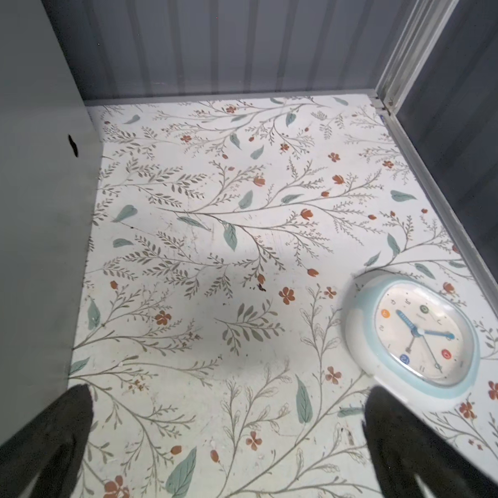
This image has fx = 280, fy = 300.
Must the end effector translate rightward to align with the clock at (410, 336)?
Yes.
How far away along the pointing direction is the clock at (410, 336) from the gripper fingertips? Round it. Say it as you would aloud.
Twelve centimetres.
